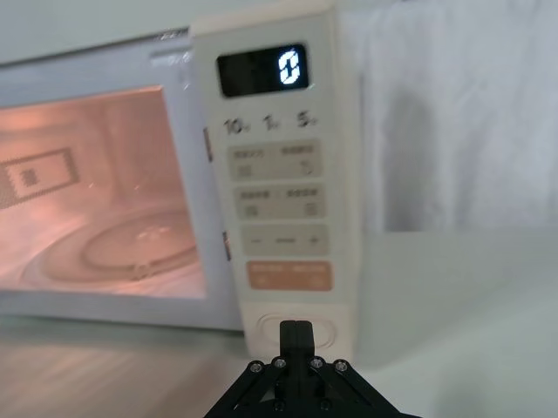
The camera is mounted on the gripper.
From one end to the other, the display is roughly 5.0 cm.
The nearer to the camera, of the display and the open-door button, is the display.
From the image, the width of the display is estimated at 2.3 cm.
